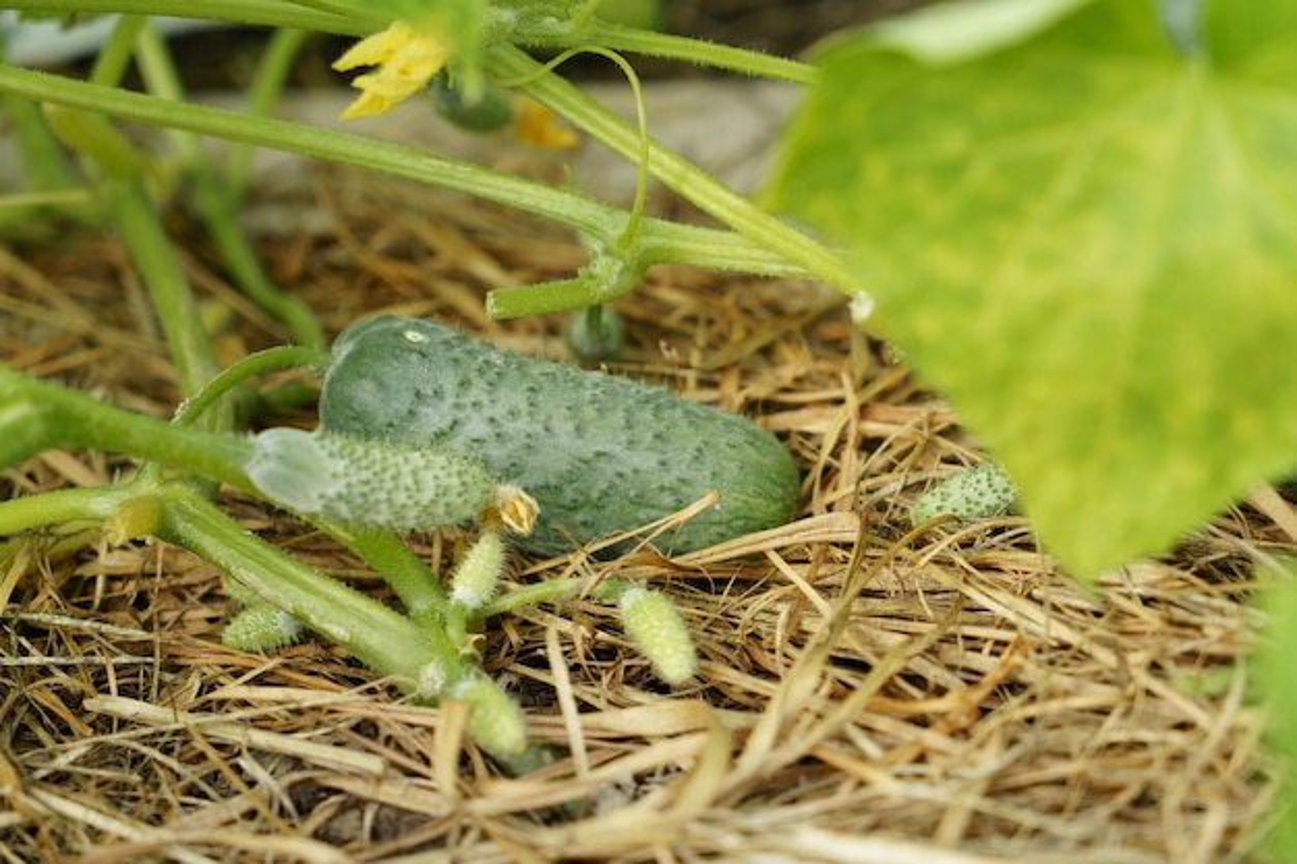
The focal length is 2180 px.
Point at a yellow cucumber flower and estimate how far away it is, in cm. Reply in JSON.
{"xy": [394, 67], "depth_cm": 50.3}
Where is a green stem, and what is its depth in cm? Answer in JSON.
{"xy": [670, 166], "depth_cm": 53.8}
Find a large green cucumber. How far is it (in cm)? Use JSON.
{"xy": [560, 434], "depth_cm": 54.3}
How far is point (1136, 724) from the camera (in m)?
0.45
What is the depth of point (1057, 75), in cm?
41.3
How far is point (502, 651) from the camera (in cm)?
51.2
